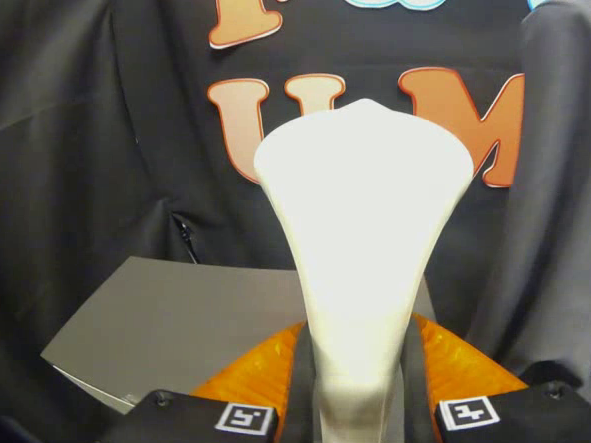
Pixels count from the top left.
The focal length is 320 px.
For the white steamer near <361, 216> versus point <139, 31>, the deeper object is point <139, 31>.
